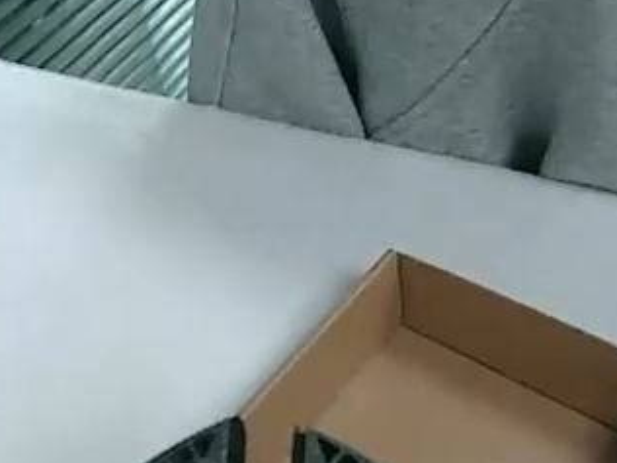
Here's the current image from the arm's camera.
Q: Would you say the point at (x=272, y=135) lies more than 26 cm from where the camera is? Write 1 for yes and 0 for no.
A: 1
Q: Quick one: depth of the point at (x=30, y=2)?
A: Approx. 90.1 cm.
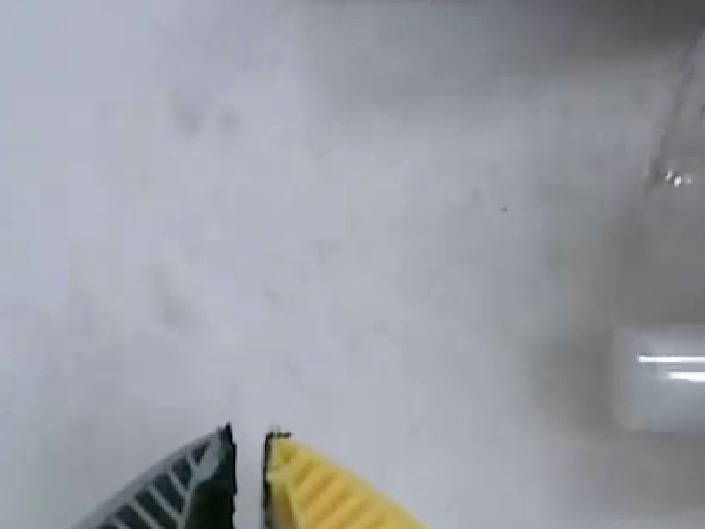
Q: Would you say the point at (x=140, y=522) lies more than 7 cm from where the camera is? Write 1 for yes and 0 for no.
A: 1
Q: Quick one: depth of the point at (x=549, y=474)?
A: Approx. 16.0 cm.
